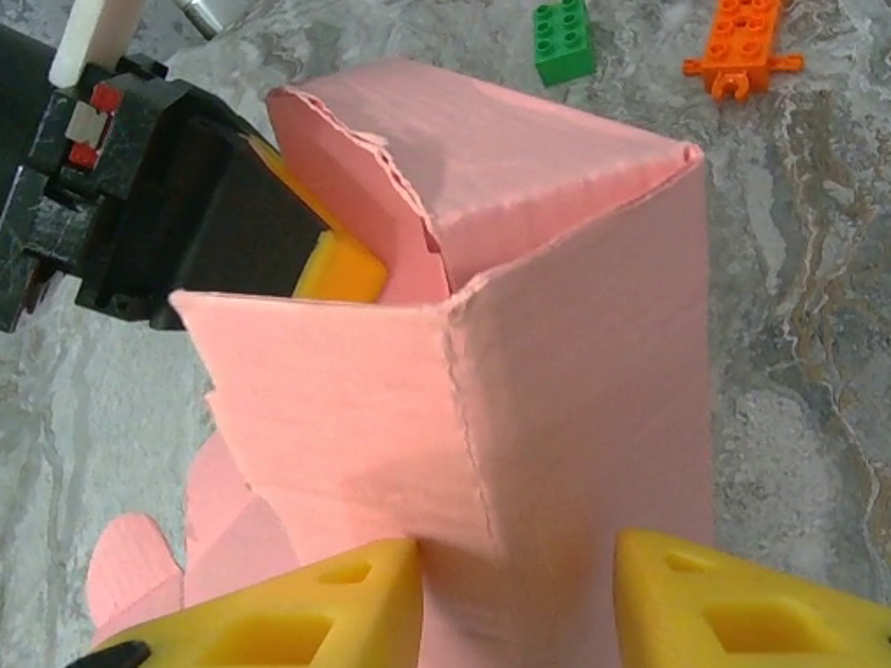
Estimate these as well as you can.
### Tell me the width of the green brick seen at [565, 41] in the real world.
Approximately 0.033 m.

### what is distance of the small orange toy brick seen at [740, 58] to the camera
Approximately 0.340 m.

